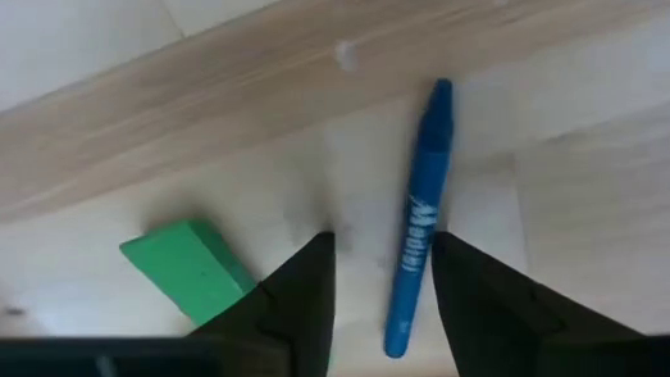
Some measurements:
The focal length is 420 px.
blue crayon pixel: (419, 235)
pixel (250, 148) to pixel (131, 210) dist (millimeters): 38
distance from camera to pixel (466, 18) (millimeters): 80
the green wedge-shaped eraser depth (millimeters): 111
